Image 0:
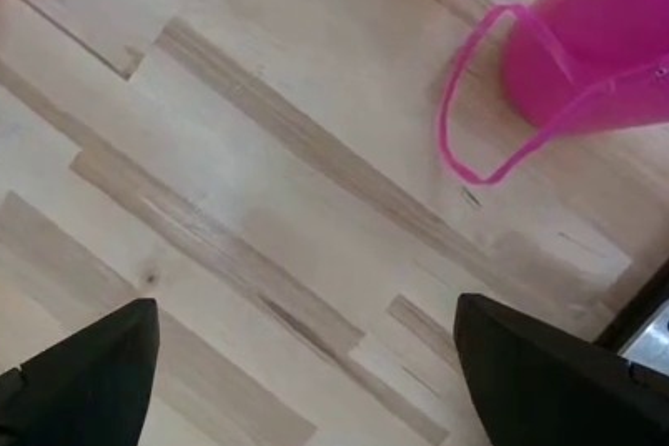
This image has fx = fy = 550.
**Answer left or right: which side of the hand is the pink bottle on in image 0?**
right

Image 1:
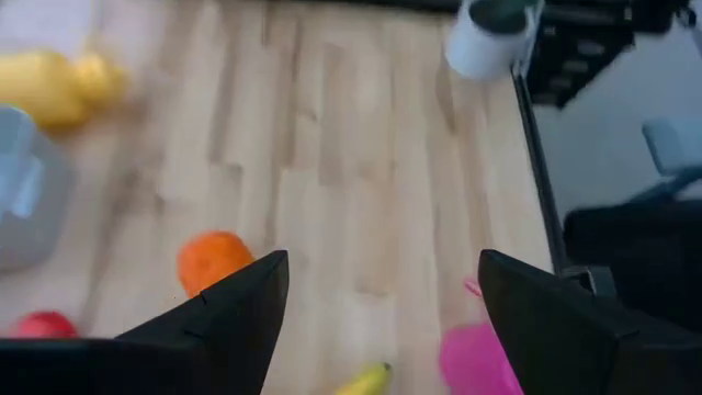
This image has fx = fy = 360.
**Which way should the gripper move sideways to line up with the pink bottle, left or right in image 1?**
right

